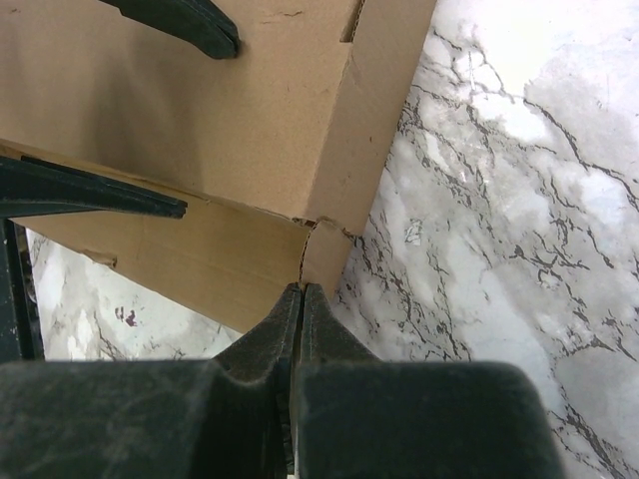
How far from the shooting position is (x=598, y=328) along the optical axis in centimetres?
14.2

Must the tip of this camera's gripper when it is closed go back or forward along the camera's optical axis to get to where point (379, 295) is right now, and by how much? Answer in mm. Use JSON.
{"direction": "forward", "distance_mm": 29}

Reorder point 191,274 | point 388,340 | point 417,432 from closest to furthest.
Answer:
point 417,432 < point 388,340 < point 191,274

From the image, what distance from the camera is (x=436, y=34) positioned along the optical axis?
0.584ft

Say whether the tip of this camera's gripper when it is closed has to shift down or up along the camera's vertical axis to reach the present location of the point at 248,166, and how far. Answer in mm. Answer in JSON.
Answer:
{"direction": "up", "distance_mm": 47}

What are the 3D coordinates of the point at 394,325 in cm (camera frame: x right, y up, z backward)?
(3.2, -3.7, -17.4)

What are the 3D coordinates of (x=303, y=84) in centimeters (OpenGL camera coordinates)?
(-0.7, 5.5, -13.5)

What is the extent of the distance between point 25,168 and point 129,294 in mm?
158

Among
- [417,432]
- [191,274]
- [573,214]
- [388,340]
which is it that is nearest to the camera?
[417,432]

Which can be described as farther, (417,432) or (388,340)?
(388,340)

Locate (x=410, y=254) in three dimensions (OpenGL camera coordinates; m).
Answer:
(0.039, -0.006, -0.174)

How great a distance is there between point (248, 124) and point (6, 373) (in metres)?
0.122

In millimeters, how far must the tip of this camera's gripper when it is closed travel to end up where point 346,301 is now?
40

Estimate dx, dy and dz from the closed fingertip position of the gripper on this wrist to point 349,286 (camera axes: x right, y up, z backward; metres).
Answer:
(0.019, -0.001, -0.035)

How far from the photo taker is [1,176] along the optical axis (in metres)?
0.101

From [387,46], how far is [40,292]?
29.6 centimetres

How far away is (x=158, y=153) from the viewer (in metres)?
0.158

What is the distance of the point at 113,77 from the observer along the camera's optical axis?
0.175 meters

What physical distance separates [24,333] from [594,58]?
15.64 inches

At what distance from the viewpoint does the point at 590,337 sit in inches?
5.61

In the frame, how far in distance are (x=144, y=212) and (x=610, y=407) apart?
0.177 m

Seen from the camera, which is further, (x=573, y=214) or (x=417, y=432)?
(x=573, y=214)

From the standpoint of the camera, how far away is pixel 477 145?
16.6 cm

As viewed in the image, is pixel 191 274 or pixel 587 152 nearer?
pixel 587 152

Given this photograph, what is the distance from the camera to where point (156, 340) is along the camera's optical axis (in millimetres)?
234

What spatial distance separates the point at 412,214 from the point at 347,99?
0.063m

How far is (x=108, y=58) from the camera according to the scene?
0.585ft
